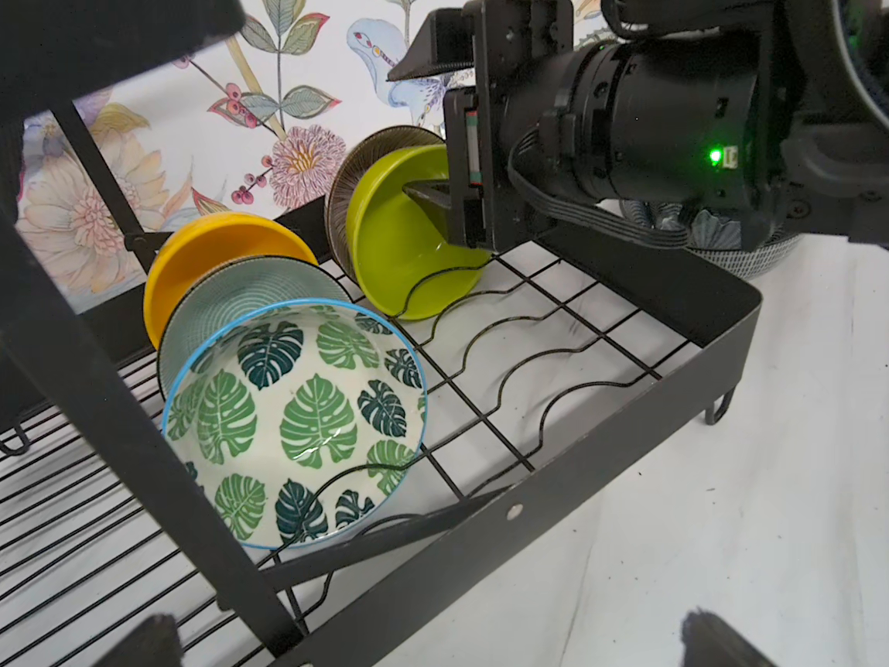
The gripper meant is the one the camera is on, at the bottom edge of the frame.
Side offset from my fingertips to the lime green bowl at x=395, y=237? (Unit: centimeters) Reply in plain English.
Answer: The left-right offset of the lime green bowl at x=395, y=237 with respect to the end effector is 2.1 centimetres to the left.
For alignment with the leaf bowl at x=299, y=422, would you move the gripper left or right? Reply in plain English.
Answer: To bring the tool in line with the leaf bowl at x=299, y=422, nudge it left.
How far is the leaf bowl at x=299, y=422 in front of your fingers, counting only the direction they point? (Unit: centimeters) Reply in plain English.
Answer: Counting only the direction the gripper points, the leaf bowl at x=299, y=422 is ahead of the jaw tips by 18.3 centimetres.
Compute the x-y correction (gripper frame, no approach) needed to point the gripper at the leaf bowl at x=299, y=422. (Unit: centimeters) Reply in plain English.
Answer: In the gripper's own frame, pointing the fingers straight at the leaf bowl at x=299, y=422 calls for a shift of 7.1 centimetres to the left and 7.5 centimetres down.
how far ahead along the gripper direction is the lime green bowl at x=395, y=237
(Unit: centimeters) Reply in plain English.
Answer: Along where the gripper points, the separation between its tips and the lime green bowl at x=395, y=237 is 30.2 centimetres.
